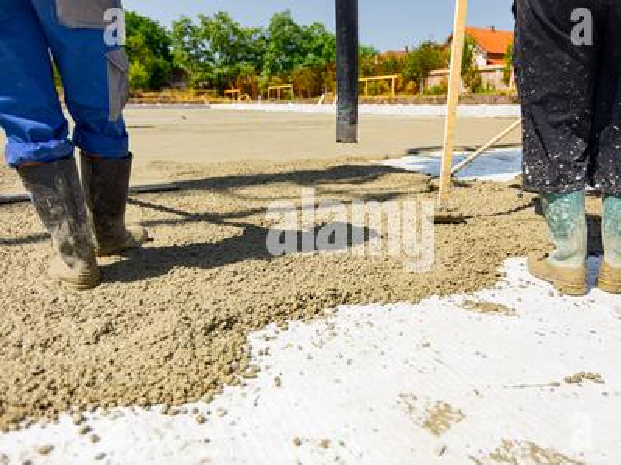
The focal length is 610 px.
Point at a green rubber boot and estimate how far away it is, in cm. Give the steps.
Pixel: (64, 221)
Endpoints: (45, 164), (84, 290)
Span in pixels = sqrt((84 - 45)^2 + (290 - 164)^2) = 132 px
Actual span ≈ 32.8 cm
Depth = focal length * actual span / span in pixels = 610 * 32.8 / 132 = 151.6 cm
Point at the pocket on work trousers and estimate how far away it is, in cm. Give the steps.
Pixel: (117, 83)
Endpoints: (115, 120), (119, 48)
Span in pixels = sqrt((119 - 115)^2 + (120 - 48)^2) = 72 px
Actual span ≈ 18.5 cm
Depth = focal length * actual span / span in pixels = 610 * 18.5 / 72 = 156.7 cm
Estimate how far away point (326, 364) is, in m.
1.311
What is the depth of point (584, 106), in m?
1.549
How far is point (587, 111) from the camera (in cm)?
155.7
